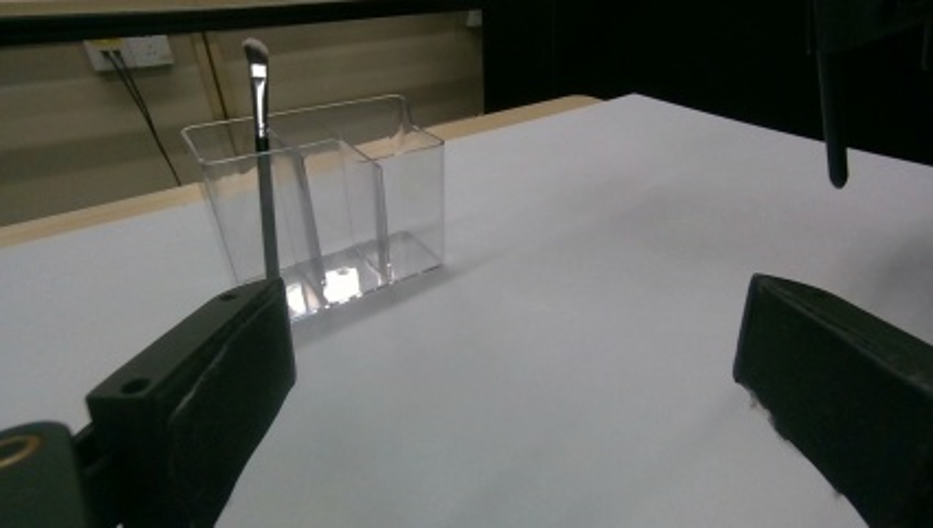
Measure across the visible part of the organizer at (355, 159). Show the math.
Actual size ~ 12.6 cm
Opposite edges: (220, 232), (443, 150)
Size in the image = sqrt((443 - 220)**2 + (232 - 150)**2) = 238 px
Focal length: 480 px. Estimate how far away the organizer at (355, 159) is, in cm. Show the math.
Distance = focal length * actual size / size in the image = 480 * 12.6 / 238 = 25.4 cm
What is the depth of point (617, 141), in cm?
53.0
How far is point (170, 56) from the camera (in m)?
1.230
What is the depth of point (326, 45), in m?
1.508
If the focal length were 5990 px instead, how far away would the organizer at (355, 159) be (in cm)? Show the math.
Distance = focal length * actual size / size in the image = 5990 * 12.6 / 238 = 317.1 cm
